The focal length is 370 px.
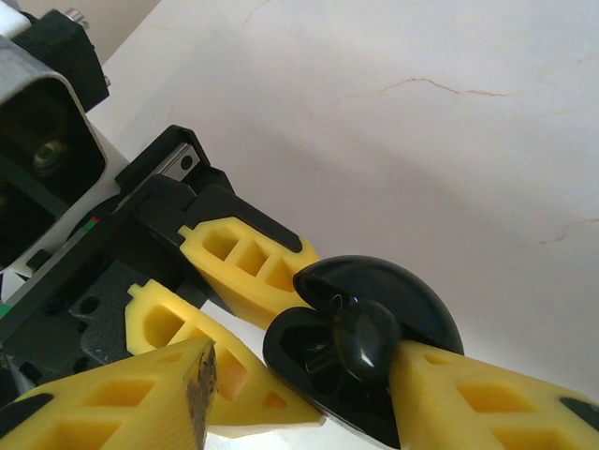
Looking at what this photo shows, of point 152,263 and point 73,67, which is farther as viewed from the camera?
point 152,263

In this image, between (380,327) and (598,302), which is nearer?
(380,327)

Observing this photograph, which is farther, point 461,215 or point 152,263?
point 461,215

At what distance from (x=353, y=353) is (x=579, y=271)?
0.183 meters

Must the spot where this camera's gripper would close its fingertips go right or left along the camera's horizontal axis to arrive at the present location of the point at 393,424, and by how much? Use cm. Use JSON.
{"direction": "right", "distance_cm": 2.2}

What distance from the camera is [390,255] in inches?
9.58

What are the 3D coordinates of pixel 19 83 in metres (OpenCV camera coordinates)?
(-0.054, -0.027, 0.070)

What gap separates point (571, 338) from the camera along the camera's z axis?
7.46 inches

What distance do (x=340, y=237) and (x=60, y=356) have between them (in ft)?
0.600

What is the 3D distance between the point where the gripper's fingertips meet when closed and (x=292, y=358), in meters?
0.004

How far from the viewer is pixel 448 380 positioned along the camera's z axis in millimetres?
69

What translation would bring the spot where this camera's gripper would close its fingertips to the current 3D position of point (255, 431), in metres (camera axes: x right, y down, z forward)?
(-0.013, 0.025, 0.009)

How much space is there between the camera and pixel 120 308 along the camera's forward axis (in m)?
0.104

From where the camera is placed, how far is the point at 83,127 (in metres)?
0.091

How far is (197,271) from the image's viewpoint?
123mm

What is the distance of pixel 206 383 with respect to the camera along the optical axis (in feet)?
0.286

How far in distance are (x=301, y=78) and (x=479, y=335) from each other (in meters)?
0.257

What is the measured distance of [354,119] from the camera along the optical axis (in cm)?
29.7

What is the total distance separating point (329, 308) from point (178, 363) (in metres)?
0.042

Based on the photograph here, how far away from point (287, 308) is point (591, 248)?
191mm

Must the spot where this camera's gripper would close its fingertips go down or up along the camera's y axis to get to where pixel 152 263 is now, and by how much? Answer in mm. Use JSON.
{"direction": "up", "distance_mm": 20}

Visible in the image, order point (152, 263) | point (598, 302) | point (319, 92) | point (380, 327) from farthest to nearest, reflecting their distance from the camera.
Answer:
point (319, 92) > point (598, 302) > point (152, 263) > point (380, 327)

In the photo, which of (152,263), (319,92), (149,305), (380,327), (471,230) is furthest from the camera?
(319,92)

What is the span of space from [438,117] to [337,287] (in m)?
0.219

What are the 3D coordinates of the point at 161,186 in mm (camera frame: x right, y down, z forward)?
(-47, -13, 127)

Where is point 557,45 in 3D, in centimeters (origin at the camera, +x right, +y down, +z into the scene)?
(18.0, -12.4, 25.3)

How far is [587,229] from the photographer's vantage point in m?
0.205
